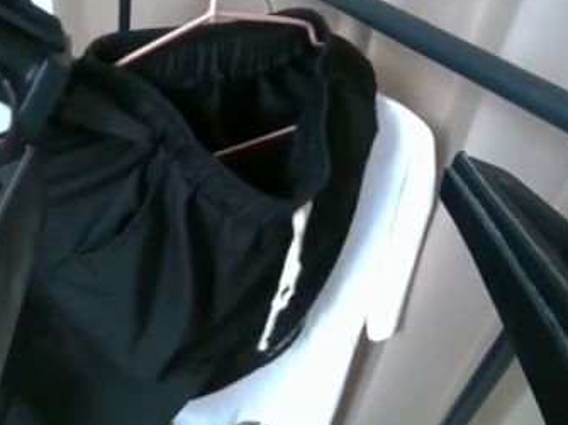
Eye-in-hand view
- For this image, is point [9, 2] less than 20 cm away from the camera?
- No
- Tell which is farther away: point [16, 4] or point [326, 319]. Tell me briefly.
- It would be point [326, 319].
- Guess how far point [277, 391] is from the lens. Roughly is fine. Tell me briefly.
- About 100 cm.
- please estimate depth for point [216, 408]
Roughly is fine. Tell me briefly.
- About 95 cm.
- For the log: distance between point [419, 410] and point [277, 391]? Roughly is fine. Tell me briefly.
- Close to 24 cm.
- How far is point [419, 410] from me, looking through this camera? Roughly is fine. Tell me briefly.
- 98 cm or so.
